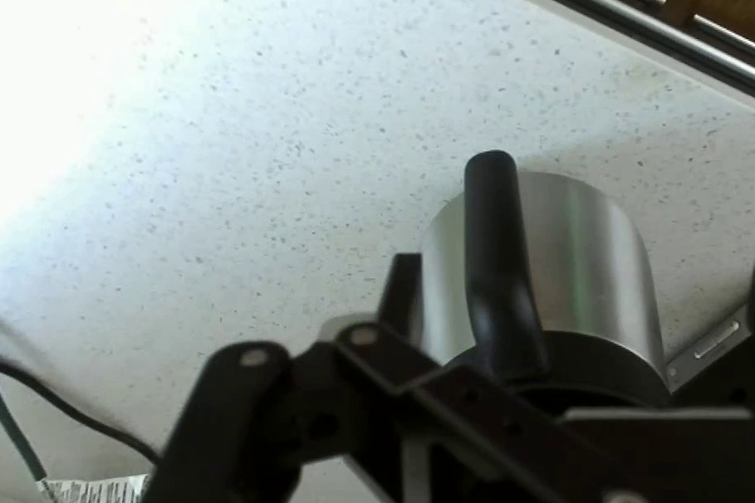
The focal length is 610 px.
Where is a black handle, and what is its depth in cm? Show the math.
Location: (505, 321)
Opposite edges: (465, 272), (528, 262)
Apparent span = sqrt((528 - 465)^2 + (272 - 262)^2) = 64 px
Real span ≈ 2.7 cm
Depth = focal length * real span / apparent span = 610 * 2.7 / 64 = 25.7 cm
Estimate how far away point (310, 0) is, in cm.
33.8
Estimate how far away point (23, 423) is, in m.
0.531
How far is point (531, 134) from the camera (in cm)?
37.4
